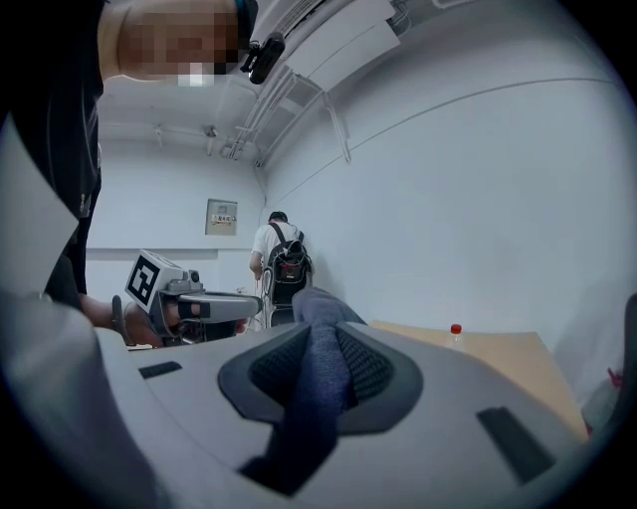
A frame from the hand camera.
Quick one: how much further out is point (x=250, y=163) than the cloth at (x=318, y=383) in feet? Close to 8.1 feet.
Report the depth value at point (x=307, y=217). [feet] About 5.5 feet.
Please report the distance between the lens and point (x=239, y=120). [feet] It's about 5.3 feet away.
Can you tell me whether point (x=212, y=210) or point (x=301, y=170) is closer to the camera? point (x=301, y=170)
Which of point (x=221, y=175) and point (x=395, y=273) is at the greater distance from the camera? Point (x=221, y=175) is further away.
